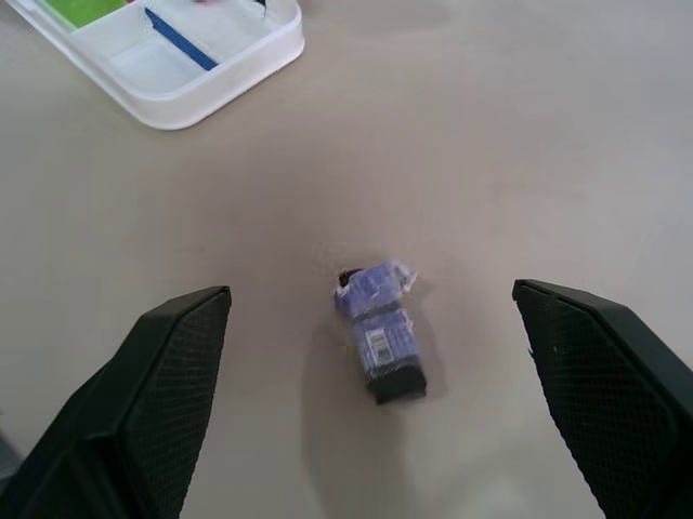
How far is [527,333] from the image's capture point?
0.326ft

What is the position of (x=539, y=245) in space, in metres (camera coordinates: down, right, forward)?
(-0.005, 0.076, 0.162)

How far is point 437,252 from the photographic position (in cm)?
15.9

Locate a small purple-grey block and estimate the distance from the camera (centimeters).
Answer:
[381,330], 13.1 centimeters

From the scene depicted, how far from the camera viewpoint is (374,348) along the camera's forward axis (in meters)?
0.128

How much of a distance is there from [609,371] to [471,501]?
0.249ft

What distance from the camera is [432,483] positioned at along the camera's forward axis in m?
0.125

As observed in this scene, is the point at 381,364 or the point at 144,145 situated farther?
the point at 144,145

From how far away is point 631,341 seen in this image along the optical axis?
0.067 m

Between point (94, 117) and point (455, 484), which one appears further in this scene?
point (94, 117)

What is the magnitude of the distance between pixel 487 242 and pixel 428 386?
0.061m

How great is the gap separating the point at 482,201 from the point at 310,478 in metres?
0.120

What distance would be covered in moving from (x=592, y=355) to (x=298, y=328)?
9.3 cm

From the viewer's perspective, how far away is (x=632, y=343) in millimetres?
66

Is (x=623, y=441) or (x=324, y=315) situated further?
(x=324, y=315)

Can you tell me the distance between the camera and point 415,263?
15.6 cm

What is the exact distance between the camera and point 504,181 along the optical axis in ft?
0.581

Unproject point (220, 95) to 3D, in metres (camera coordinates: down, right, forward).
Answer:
(-0.072, -0.053, 0.186)
